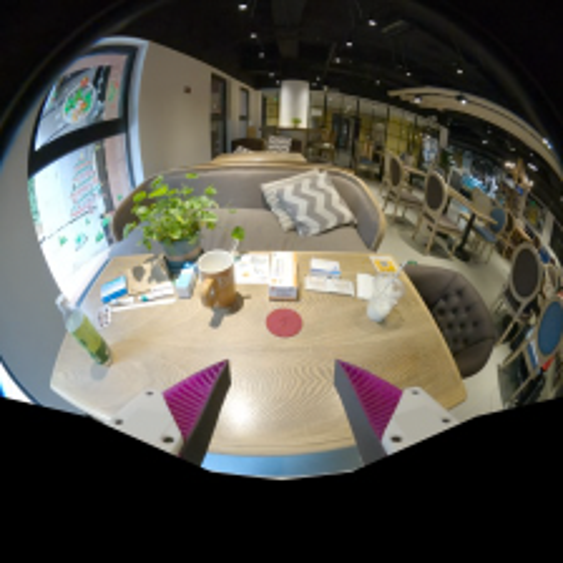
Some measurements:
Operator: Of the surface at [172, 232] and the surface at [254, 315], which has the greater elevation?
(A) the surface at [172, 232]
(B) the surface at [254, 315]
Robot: A
